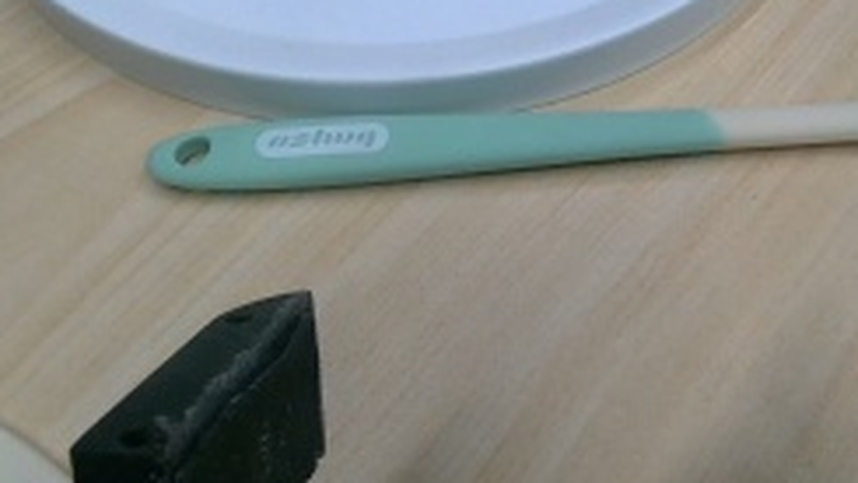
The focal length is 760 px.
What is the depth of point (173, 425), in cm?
6.5
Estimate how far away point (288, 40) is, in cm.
15.2
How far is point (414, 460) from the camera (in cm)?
12.2
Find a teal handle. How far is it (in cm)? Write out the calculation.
Position in the image: (302, 155)
Edges: (148, 162), (718, 132)
Apparent span = √((718 - 148)² + (162 - 132)²) = 571 px
Real span ≈ 10.9 cm
Distance = focal length · real span / apparent span = 760 · 10.9 / 571 = 14.5 cm
